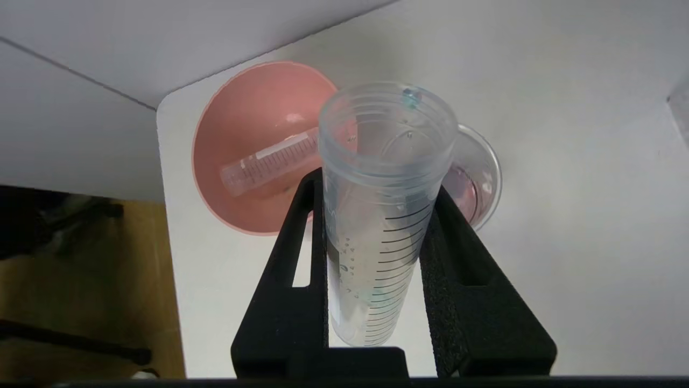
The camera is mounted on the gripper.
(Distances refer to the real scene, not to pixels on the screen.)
[INFO] straight-line distance the point at 82,255 to the point at 185,227: 129.8 cm
[INFO] the point at 500,369 ↔ the point at 287,318 distance: 4.2 cm
[INFO] depth to the point at 287,318: 7.1 cm
[INFO] 3D dist the point at 109,113 to the point at 129,306: 110.0 cm
